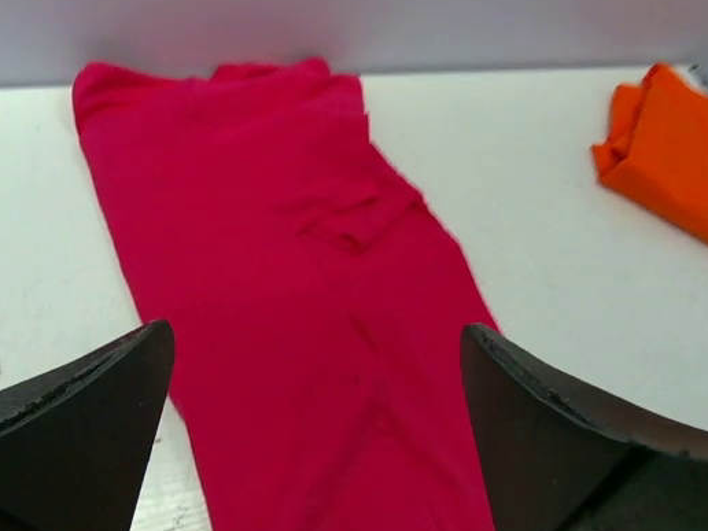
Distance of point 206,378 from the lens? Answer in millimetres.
399

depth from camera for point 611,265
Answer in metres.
0.533

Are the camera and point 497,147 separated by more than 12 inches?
Yes

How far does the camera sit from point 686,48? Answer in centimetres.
71.4

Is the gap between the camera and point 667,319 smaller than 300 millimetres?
No

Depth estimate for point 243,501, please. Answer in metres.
0.362

